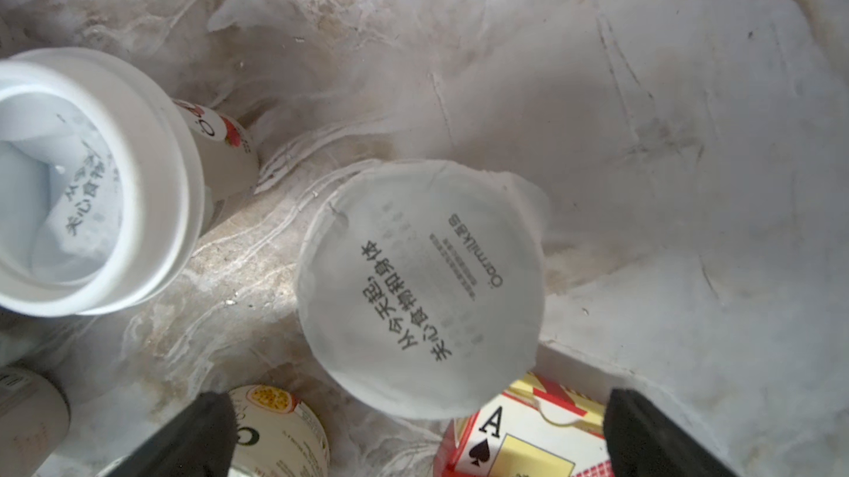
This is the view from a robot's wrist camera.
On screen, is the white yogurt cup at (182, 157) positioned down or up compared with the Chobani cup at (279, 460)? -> up
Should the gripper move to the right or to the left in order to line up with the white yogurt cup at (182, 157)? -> left
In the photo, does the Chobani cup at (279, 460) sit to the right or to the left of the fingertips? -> left
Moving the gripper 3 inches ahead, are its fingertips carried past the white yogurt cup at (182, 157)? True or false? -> true
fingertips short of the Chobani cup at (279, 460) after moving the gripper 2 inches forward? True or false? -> false
